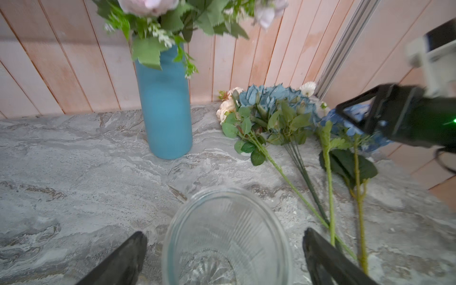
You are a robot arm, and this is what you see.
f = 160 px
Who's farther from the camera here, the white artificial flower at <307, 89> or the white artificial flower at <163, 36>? The white artificial flower at <307, 89>
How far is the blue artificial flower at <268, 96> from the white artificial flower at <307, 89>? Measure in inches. Around 7.8 in
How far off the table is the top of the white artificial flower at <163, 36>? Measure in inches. Around 9.8 in
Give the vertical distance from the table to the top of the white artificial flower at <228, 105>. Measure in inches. Around 2.4 in
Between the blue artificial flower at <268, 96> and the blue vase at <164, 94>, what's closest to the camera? The blue vase
